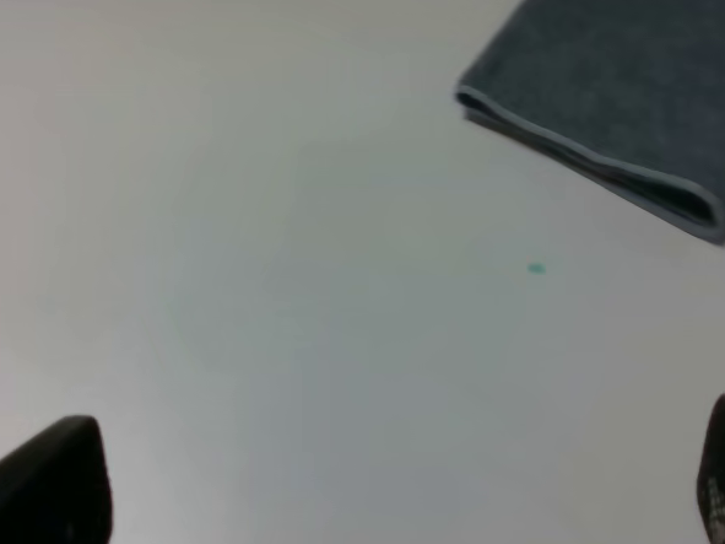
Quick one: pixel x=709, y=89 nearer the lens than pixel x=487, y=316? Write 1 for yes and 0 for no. 0
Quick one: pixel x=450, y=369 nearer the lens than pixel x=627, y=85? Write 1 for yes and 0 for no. 1
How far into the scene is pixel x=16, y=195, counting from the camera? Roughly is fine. 43 cm
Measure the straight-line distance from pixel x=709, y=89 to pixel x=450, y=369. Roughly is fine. 25 cm
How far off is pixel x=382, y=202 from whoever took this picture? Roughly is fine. 44 cm
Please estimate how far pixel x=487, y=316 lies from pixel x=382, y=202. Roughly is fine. 9 cm
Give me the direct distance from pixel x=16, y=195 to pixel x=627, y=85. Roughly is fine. 37 cm
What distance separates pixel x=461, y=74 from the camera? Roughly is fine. 49 cm
